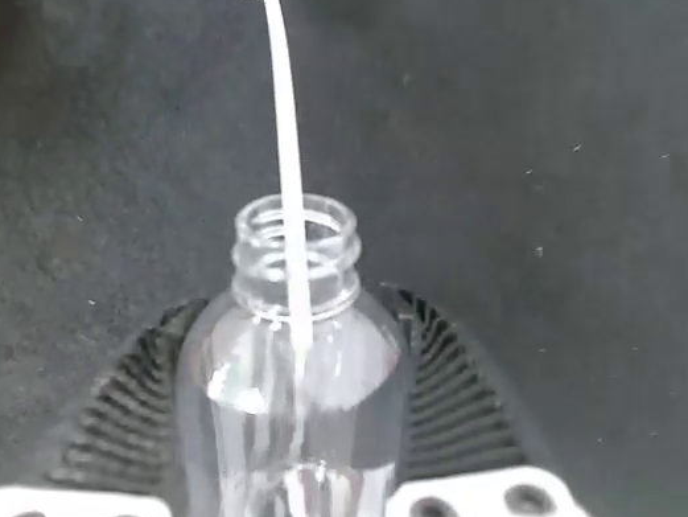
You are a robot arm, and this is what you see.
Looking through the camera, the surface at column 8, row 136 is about 18 cm away.
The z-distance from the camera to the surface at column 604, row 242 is 21 cm.
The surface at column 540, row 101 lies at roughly 20 cm from the camera.
